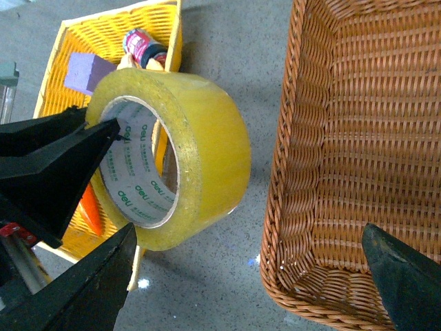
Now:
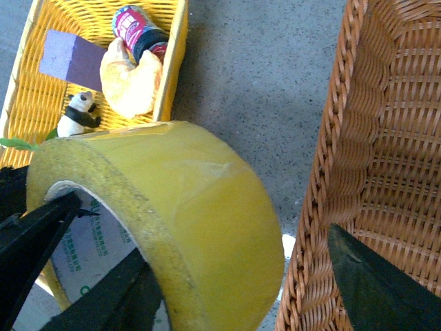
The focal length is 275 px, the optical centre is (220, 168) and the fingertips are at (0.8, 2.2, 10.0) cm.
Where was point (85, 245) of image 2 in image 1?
[120, 165]
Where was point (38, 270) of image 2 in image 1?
[96, 168]
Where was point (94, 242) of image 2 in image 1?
[125, 165]
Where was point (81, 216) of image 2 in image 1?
[119, 140]
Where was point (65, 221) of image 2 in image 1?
[110, 138]
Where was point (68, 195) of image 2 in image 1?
[112, 120]
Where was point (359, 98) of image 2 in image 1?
[308, 72]
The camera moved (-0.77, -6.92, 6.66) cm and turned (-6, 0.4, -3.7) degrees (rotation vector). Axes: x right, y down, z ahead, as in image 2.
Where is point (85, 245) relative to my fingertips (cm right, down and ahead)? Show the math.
Match in image 1: (120, 165)
Lens distortion: small
With the camera's turn undone = (120, 165) rotated by (6, -0.4, 3.7) degrees = (118, 129)
Parallax in y = 129 − 245 = -116 px
Pixels from centre = 129 − 168 = -39 px
Depth = (focal length × move down − pixels from centre × move ahead) ÷ parallax = (275 × (-6.92) − (-39) × 6.66) ÷ (-116) = (-1903 − (-259.74)) ÷ (-116) = -1643.26 ÷ (-116) = 14.2 cm
Right of the camera = (x − centre x) × depth ÷ focal length = (85 − 220) × 14.2 ÷ 275 = -7.0 cm
Down from the camera = (y − centre y) × depth ÷ focal length = (245 − 168) × 14.2 ÷ 275 = 4.0 cm
From the fingertips = (right, down, depth) − fingertips = (-7.0, 4.0, 14.2) − (0.8, 2.2, 10.0) = (-7.8, 1.8, 4.2) cm
If I closed now, would that point be between the fingertips? no
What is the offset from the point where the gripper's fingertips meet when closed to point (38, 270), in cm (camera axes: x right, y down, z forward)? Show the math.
Match in image 1: (96, 168)
Lens distortion: small
With the camera's turn undone = (96, 168) rotated by (6, -0.4, 3.7) degrees = (94, 131)
Parallax in y = 131 − 270 = -139 px
Pixels from centre = 131 − 168 = -37 px
Depth = (focal length × move down − pixels from centre × move ahead) ÷ parallax = (275 × (-6.92) − (-37) × 6.66) ÷ (-139) = (-1903 − (-246.42)) ÷ (-139) = -1656.58 ÷ (-139) = 11.9 cm
Right of the camera ≈ -8.0 cm
Down from the camera ≈ 4.5 cm
From the fingertips = (right, down, depth) − fingertips = (-8.0, 4.5, 11.9) − (0.8, 2.2, 10.0) = (-8.8, 2.3, 1.9) cm
If I closed now, would that point be between the fingertips? no
